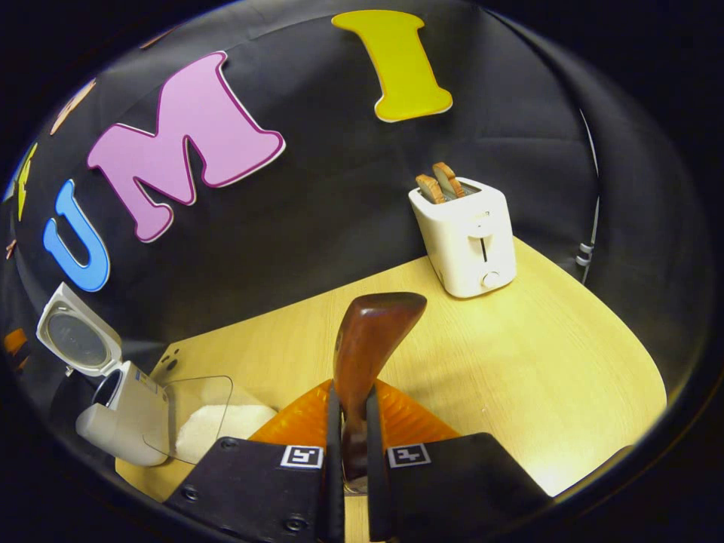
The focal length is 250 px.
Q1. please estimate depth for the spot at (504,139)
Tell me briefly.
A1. Roughly 0.338 metres from the viewpoint.

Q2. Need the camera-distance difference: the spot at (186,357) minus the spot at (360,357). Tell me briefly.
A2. It's 0.427 metres deeper.

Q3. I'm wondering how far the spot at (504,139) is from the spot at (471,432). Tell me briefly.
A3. Roughly 0.522 metres in a straight line.

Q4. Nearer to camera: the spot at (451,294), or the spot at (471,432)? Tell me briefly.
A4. The spot at (471,432) sits closer.

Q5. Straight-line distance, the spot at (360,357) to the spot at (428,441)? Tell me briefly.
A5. I'd say 0.051 metres.

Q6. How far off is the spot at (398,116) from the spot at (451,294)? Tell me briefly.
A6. 0.340 metres or so.

